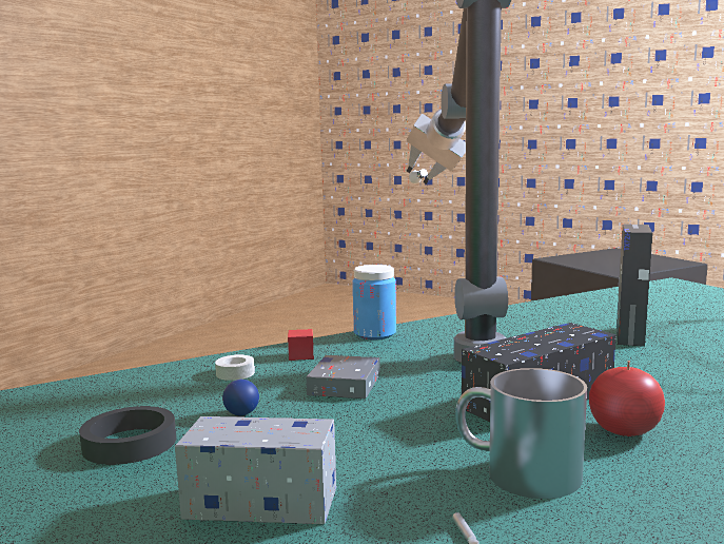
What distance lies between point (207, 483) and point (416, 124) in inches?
34.53

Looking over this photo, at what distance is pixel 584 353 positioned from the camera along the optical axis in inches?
32.46

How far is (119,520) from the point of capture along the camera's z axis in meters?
0.61

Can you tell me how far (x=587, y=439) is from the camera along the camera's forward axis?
73.6 cm

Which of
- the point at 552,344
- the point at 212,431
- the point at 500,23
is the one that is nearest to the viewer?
the point at 212,431

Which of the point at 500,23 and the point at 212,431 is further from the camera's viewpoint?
the point at 500,23

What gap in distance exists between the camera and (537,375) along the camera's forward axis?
26.94 inches

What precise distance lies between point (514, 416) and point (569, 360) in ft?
0.74

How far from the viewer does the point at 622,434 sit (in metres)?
0.73

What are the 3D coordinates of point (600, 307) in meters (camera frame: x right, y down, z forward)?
(0.445, 0.066, 1.282)

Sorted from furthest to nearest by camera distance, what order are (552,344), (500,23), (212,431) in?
1. (500,23)
2. (552,344)
3. (212,431)

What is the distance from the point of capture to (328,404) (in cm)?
85.4

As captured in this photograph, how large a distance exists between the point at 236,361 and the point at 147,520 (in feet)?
1.28

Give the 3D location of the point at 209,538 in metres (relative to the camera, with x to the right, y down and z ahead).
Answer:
(-0.127, 0.221, 0.576)

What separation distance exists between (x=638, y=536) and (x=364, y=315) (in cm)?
61.0

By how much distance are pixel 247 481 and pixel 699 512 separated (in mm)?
391

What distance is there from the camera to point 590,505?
0.60 metres

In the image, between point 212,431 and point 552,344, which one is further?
point 552,344

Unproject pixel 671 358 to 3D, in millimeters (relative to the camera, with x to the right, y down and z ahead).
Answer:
(447, 125, 985)

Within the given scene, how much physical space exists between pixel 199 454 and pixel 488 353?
0.35 metres

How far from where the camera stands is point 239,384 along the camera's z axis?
81.5 centimetres

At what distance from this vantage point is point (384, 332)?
3.641ft
